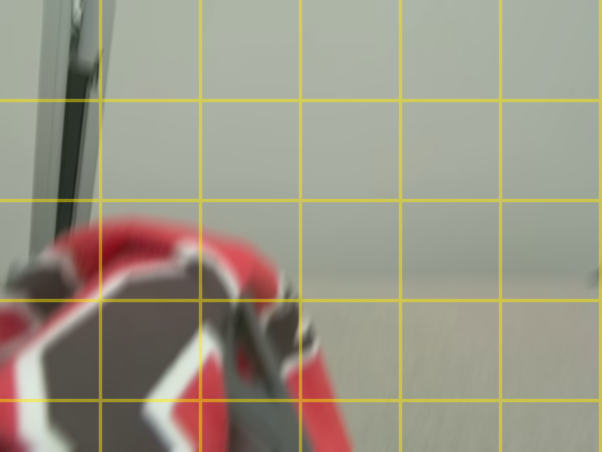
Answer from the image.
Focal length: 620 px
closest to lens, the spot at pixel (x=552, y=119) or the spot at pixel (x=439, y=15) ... spot at pixel (x=439, y=15)
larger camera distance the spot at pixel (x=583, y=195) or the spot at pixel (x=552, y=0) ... spot at pixel (x=583, y=195)
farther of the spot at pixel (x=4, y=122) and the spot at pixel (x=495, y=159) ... spot at pixel (x=495, y=159)
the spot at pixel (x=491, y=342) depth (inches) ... 20.1
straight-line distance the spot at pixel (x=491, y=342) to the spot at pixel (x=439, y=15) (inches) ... 22.0
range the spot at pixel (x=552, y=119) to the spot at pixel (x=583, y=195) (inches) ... 8.1
